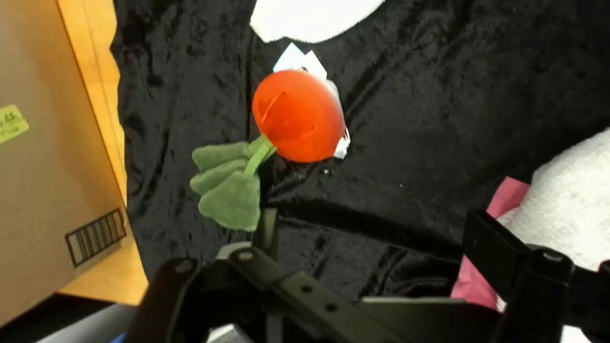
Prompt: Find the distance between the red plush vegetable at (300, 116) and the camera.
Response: 0.280 metres

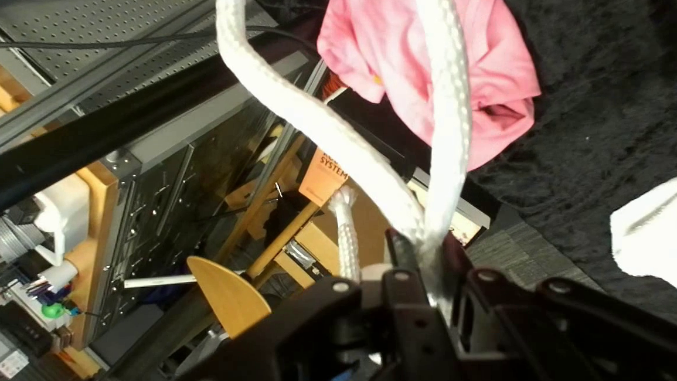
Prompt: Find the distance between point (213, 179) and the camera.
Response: 1.652 metres

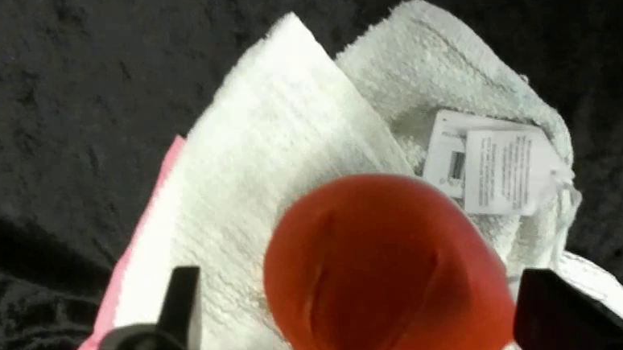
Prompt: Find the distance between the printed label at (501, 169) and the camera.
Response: 0.241 metres

